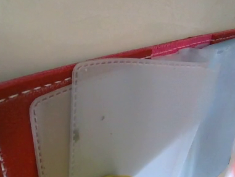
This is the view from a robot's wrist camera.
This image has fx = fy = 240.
Operator: does point <174, 162> exceed 70 millimeters in distance from the camera
Robot: yes
Operator: Which is further off, point <33, 112> or point <164, 0>?
Robot: I think point <164, 0>.
Operator: Pick the nearer of point <88, 131> and point <193, 172>.
Robot: Point <88, 131> is closest.
